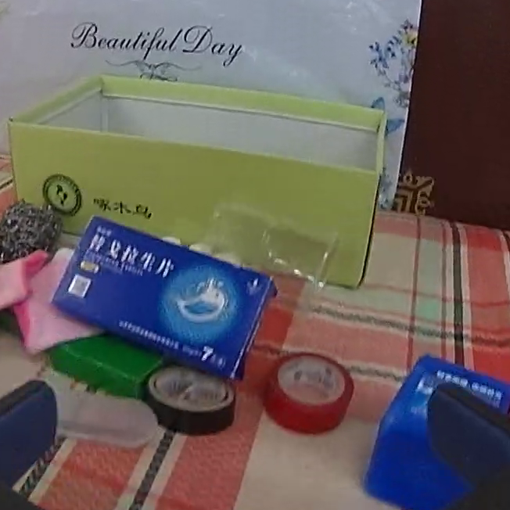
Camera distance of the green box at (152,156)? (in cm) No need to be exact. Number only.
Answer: 39
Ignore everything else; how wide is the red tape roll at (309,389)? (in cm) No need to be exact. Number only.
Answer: 4
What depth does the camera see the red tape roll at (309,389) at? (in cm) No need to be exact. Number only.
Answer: 30
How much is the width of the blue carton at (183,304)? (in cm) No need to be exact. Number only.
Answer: 6
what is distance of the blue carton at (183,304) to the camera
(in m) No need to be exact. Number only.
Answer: 0.30
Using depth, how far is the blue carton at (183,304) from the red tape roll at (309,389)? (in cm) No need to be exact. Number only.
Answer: 8
